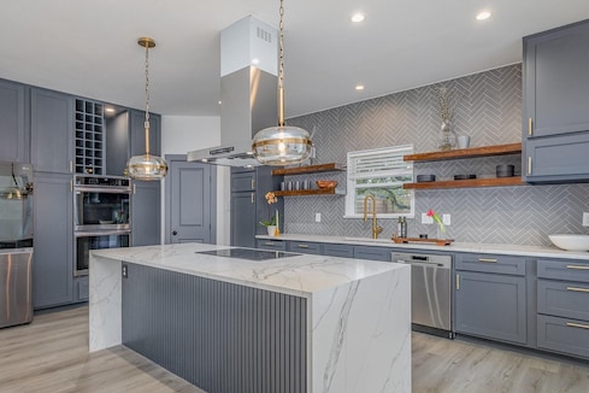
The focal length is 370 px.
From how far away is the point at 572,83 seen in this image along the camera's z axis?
10.5 feet

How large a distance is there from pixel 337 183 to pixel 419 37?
2186 millimetres

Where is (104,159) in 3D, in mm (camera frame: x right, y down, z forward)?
(-2581, -493, 4941)

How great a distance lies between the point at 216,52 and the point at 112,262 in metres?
2.18

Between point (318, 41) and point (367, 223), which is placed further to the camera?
point (367, 223)

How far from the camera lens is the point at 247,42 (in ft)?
9.62

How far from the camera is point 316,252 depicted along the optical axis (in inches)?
179

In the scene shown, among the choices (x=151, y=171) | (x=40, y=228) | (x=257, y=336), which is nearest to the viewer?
(x=257, y=336)

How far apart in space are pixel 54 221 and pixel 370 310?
13.5 feet

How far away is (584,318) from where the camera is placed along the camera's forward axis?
2968 millimetres

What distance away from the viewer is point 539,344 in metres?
3.16

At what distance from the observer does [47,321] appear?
3984 mm

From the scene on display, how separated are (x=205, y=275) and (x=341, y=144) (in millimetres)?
3493

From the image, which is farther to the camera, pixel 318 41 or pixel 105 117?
pixel 105 117

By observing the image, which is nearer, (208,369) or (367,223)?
(208,369)

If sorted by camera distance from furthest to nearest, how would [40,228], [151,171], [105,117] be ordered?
[105,117]
[40,228]
[151,171]

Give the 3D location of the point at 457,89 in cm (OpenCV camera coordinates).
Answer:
(176, -115, 428)

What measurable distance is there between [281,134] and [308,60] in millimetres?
1841

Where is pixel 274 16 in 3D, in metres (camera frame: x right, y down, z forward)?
(-0.17, -1.36, 2.94)

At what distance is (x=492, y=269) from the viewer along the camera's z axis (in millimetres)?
3399

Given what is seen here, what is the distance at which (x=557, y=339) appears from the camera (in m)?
3.08

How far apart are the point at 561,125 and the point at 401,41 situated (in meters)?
1.47

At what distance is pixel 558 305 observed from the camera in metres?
3.09
